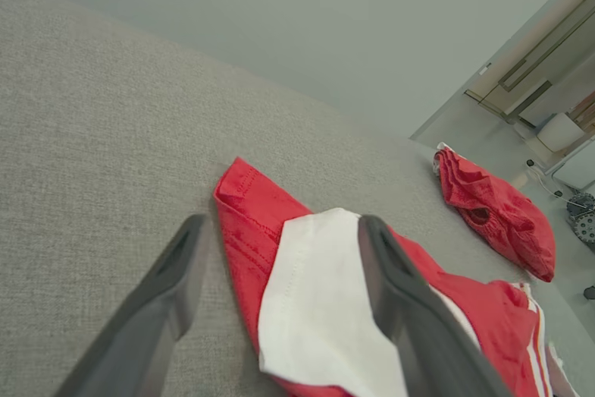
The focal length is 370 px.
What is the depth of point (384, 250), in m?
0.088
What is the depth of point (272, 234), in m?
0.211
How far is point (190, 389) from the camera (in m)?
0.153
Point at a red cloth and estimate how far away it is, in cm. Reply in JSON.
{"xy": [499, 212], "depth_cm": 40.5}
